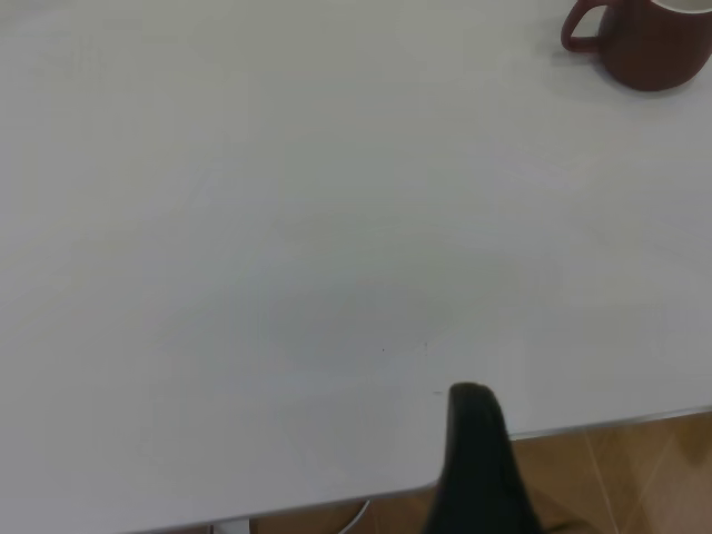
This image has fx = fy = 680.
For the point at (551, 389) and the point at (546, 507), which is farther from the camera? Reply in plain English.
The point at (546, 507) is farther.
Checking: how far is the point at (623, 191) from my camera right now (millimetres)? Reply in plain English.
Around 543 millimetres.
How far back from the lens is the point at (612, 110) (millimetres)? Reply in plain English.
It's about 574 millimetres away.
